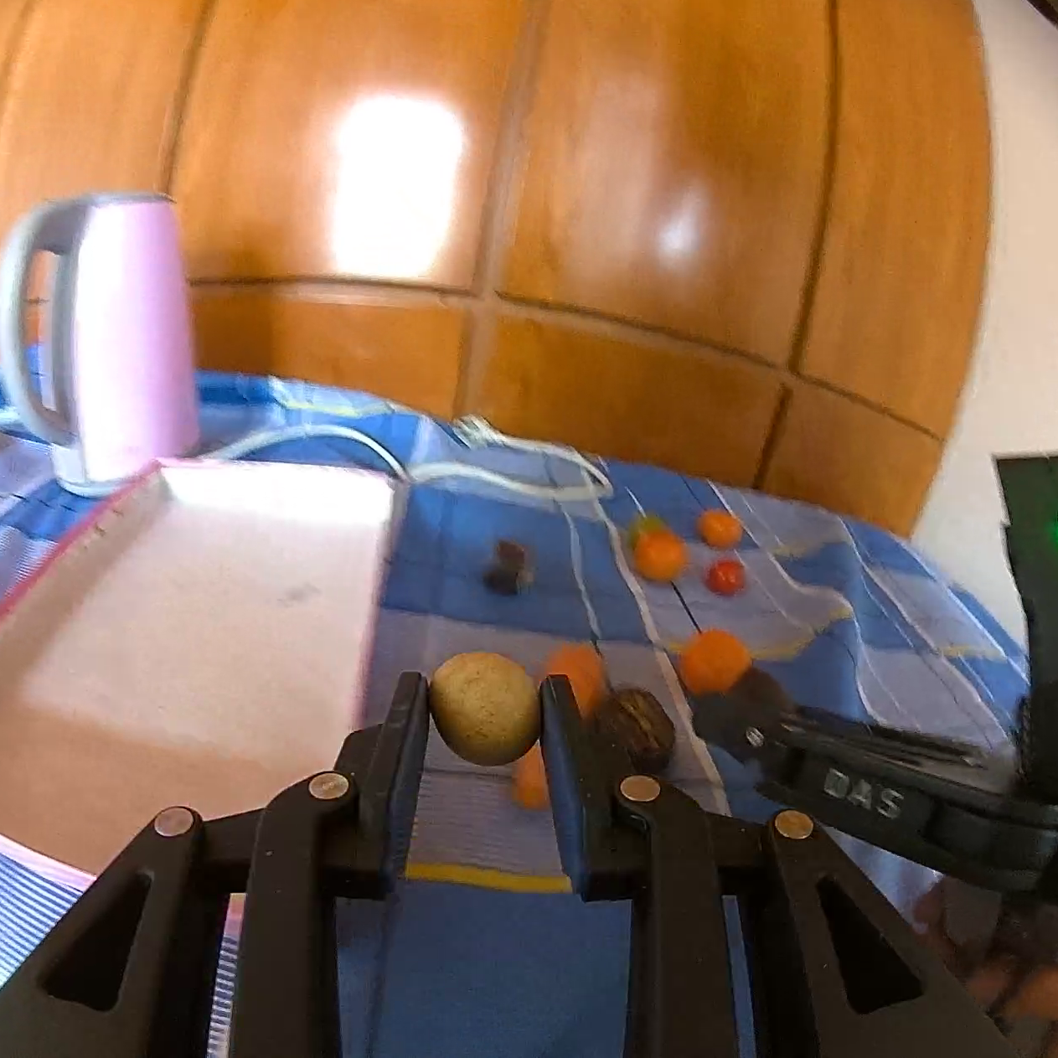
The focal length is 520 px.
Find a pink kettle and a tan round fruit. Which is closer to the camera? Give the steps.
Pink kettle: pixel (115, 405), depth ≈ 30.6 cm
Tan round fruit: pixel (482, 696), depth ≈ 11.0 cm
Comparison: 11.0 < 30.6
Answer: tan round fruit
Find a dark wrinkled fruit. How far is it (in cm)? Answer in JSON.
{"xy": [632, 719], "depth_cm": 19.6}
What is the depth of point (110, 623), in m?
0.216
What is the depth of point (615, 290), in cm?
48.6
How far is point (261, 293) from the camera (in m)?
0.472
